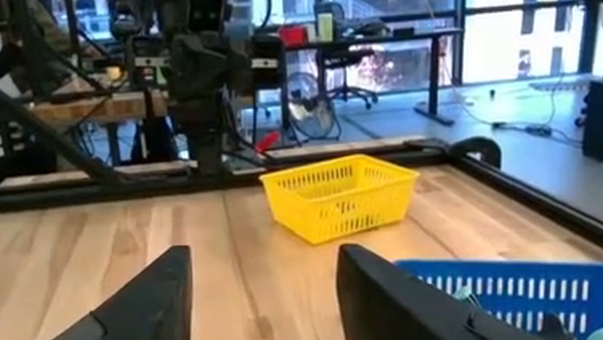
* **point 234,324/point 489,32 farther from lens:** point 489,32
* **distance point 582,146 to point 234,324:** 3.61 m
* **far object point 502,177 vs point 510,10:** point 510,10
